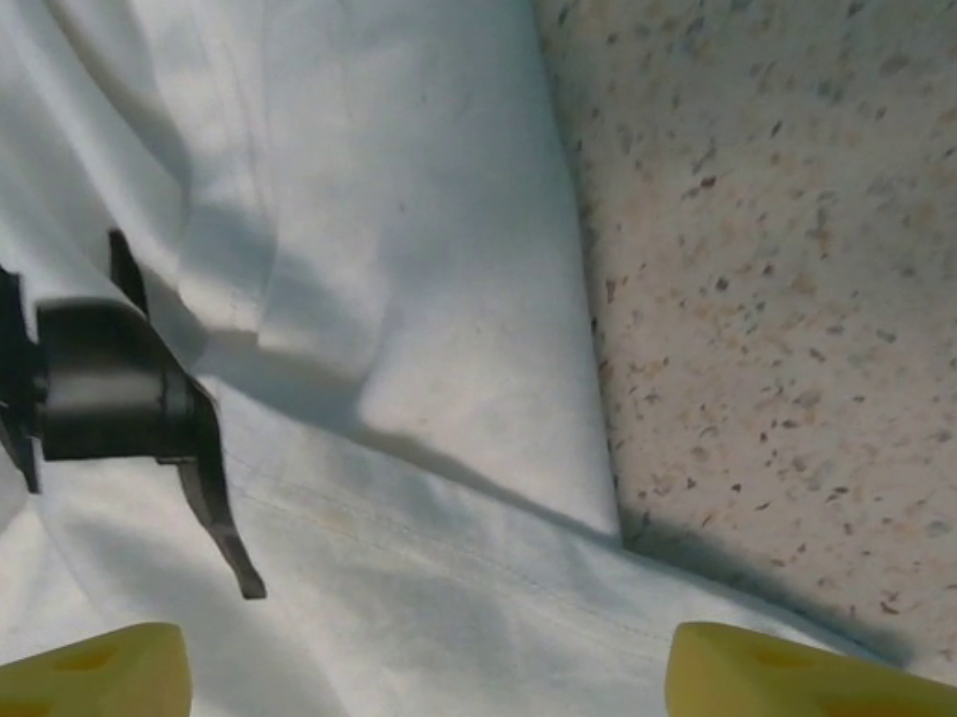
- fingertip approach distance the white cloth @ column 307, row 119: 116 mm.
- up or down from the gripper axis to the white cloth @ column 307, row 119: Up.
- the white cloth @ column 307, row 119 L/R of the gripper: Left.
